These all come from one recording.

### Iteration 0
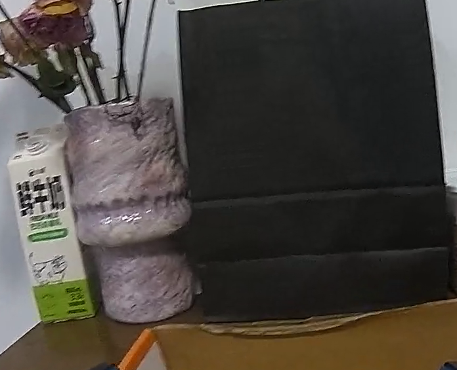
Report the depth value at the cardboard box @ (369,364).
30.9 centimeters

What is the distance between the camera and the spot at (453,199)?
45.1 centimeters


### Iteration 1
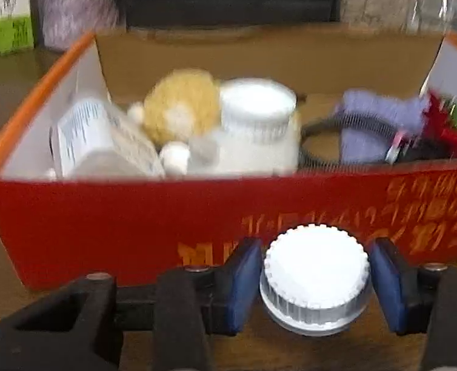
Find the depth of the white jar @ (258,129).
23.3 centimeters

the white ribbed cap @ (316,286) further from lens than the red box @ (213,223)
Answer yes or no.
no

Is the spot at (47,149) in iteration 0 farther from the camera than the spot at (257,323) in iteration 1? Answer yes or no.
yes

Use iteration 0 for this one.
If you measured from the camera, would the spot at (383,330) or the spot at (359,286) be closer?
the spot at (383,330)

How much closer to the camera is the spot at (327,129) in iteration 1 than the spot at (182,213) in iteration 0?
17.4 centimeters

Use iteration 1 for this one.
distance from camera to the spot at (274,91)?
24.7 centimeters

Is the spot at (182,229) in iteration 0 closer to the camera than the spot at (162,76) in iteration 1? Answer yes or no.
no

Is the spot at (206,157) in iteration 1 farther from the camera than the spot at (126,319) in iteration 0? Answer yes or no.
no

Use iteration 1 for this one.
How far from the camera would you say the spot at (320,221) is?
19.8 centimeters

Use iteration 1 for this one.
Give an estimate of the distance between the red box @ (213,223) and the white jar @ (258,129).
6.3 centimeters

